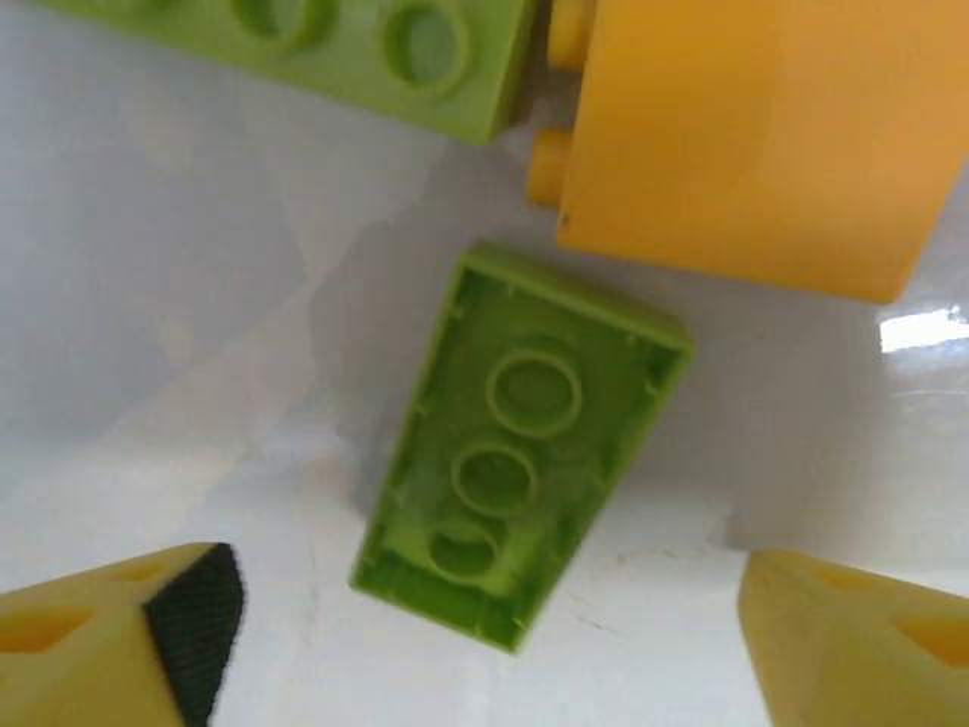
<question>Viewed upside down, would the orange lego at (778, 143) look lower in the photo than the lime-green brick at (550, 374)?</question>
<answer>Yes.</answer>
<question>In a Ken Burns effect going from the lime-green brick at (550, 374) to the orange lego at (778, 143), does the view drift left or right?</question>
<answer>Right.</answer>
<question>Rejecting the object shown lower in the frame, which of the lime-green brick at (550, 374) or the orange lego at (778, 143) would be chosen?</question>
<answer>The orange lego.</answer>
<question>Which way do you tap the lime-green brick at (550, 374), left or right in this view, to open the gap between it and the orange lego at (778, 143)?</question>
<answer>Left.</answer>
